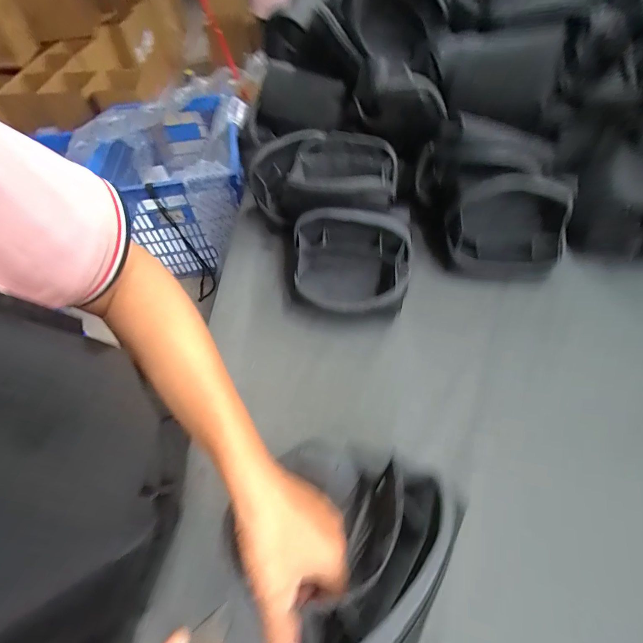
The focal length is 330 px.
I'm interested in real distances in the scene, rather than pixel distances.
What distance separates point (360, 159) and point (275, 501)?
0.492 m

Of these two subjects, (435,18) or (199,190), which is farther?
(199,190)

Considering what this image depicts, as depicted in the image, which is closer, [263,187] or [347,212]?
[347,212]

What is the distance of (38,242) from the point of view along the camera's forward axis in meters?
0.193

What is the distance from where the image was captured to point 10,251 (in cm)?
18.6

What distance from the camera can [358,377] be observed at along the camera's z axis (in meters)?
0.631

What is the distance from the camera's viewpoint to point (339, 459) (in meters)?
0.281

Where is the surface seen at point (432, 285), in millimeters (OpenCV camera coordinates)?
(186, -60, 546)

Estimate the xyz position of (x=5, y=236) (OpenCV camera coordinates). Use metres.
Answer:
(-0.170, -0.046, 0.182)

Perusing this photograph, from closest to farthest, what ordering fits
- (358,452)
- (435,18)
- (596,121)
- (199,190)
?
(358,452) < (596,121) < (435,18) < (199,190)

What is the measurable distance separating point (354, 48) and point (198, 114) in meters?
2.168

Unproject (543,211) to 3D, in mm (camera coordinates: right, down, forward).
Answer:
(312, -154, 457)

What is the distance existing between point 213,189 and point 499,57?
4.005ft

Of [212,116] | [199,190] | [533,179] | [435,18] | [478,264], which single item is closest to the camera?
[533,179]

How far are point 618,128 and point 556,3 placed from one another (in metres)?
0.252

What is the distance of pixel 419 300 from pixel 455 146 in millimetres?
234

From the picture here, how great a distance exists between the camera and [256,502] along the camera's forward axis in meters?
0.211

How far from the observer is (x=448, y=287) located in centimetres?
54.0

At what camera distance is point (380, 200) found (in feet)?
1.562

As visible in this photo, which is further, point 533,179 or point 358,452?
point 533,179

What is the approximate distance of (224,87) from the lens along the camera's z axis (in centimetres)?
217.7

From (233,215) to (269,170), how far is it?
3.326 ft

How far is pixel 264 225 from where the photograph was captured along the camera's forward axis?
658 millimetres
